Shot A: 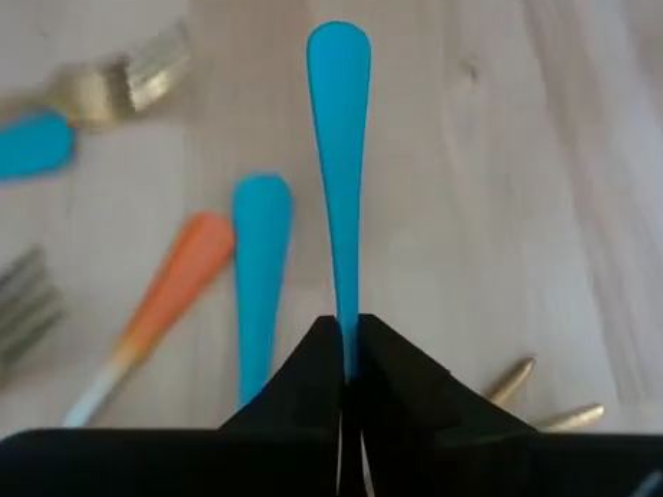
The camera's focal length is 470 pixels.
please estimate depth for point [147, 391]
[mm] 130 millimetres
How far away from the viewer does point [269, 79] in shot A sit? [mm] 170 millimetres
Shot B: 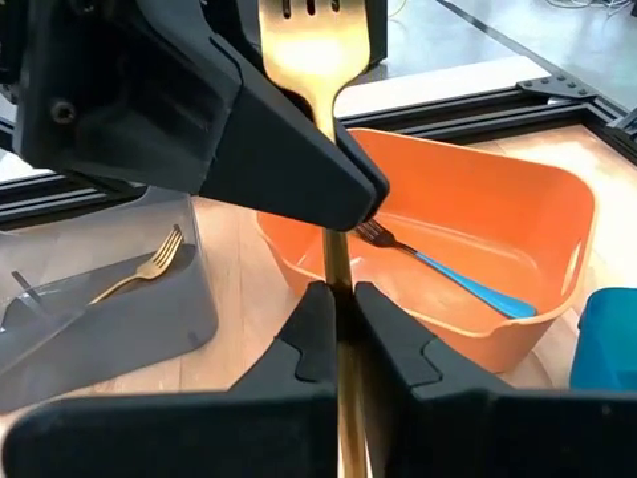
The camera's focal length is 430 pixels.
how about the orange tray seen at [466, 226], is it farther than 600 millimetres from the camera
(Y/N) N
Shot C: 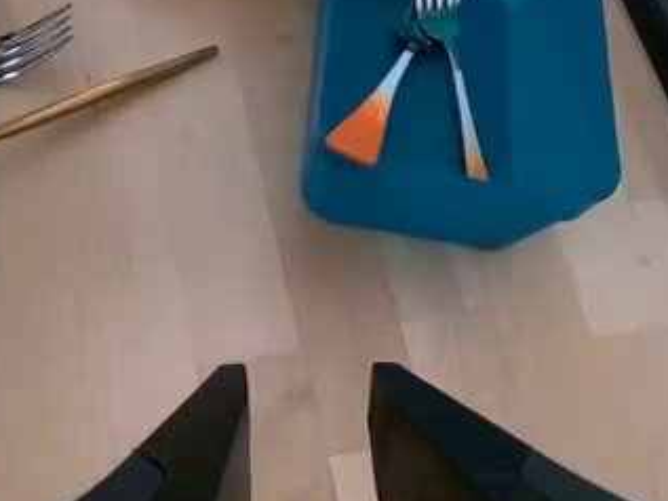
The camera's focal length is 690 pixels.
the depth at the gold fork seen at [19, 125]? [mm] 301 millimetres
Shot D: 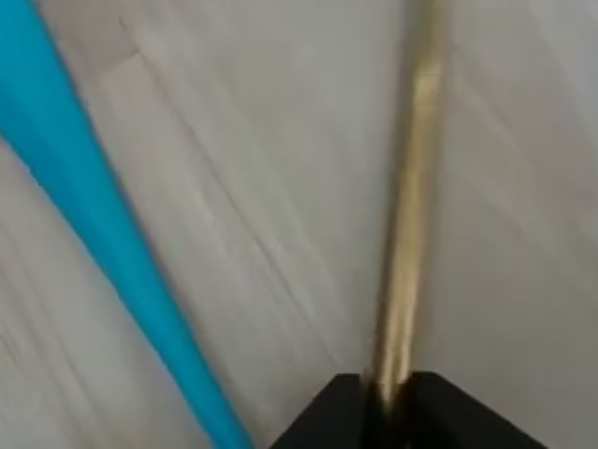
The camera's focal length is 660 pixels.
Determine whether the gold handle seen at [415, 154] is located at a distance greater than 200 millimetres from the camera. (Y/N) N
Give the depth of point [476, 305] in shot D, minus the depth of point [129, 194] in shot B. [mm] -335 millimetres
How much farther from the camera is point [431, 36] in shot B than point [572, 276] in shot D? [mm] 2841 millimetres
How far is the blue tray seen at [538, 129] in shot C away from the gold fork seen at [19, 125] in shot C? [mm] 249 millimetres
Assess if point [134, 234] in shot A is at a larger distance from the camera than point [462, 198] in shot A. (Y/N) N
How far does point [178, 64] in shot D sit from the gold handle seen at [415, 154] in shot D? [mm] 43 millimetres
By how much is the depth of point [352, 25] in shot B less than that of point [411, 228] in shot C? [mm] 219 millimetres
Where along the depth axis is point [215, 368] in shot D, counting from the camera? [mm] 105 millimetres
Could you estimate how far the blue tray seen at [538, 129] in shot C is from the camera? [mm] 359 millimetres
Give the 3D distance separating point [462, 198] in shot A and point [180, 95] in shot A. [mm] 106 millimetres
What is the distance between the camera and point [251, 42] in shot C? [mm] 361 millimetres
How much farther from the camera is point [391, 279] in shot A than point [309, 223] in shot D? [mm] 46 millimetres
